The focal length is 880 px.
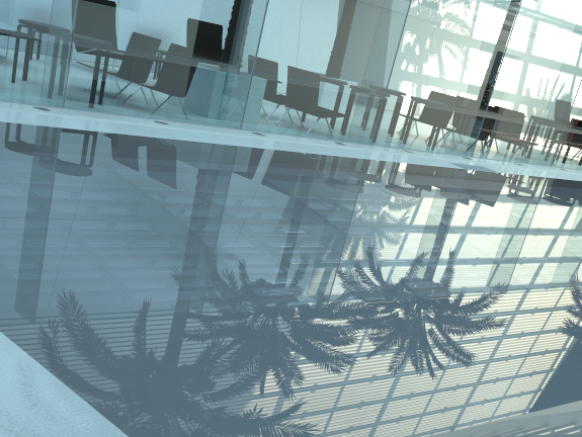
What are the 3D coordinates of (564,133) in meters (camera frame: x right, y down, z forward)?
(5.41, -1.61, 18.75)

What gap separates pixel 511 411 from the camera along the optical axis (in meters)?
4.38

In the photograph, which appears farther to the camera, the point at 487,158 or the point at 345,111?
the point at 487,158

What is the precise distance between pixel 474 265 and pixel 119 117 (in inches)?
206

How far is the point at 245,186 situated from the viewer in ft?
28.7

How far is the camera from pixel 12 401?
124 inches

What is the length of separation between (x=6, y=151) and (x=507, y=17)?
10.7 meters

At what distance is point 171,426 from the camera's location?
3.29 metres

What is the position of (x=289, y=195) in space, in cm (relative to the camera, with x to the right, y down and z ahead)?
(-1, -21, 884)

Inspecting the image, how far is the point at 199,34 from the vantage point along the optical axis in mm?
11783

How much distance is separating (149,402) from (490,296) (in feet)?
12.5

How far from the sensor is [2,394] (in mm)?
3182

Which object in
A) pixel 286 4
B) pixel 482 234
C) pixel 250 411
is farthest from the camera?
pixel 286 4

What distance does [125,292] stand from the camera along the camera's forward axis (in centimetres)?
474

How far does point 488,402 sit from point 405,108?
11.0 meters

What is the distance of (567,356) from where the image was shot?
559 cm

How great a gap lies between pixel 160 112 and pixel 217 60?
1060 millimetres

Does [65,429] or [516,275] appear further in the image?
[516,275]

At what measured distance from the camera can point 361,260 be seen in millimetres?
6846

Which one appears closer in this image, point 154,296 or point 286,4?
point 154,296

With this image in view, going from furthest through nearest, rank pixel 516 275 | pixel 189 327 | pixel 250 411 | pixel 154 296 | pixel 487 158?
pixel 487 158 > pixel 516 275 > pixel 154 296 > pixel 189 327 > pixel 250 411

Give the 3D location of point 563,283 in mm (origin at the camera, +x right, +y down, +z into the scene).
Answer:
(2325, 572, 7788)

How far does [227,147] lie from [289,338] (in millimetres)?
6643
